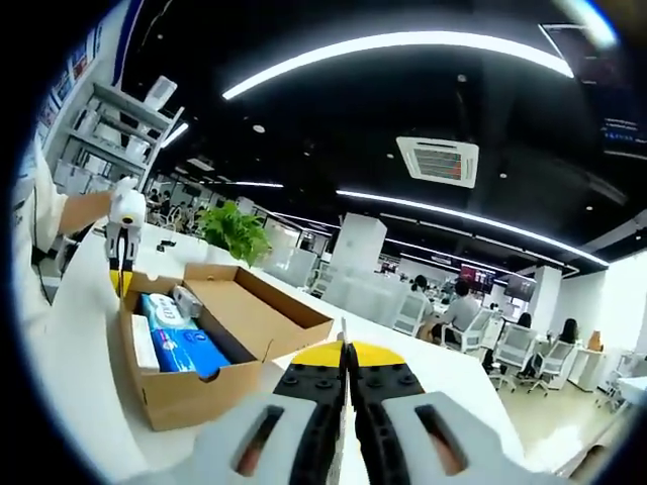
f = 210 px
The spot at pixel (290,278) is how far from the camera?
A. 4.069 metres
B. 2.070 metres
B.
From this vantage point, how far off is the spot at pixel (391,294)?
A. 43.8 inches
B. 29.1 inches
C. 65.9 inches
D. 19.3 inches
A.
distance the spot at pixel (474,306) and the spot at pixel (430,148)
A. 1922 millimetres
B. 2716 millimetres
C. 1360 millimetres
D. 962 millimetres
A.
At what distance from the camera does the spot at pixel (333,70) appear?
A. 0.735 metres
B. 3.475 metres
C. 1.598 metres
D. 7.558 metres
C.
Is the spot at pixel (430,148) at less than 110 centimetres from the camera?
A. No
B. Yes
A.
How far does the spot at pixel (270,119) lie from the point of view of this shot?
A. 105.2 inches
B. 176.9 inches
A.
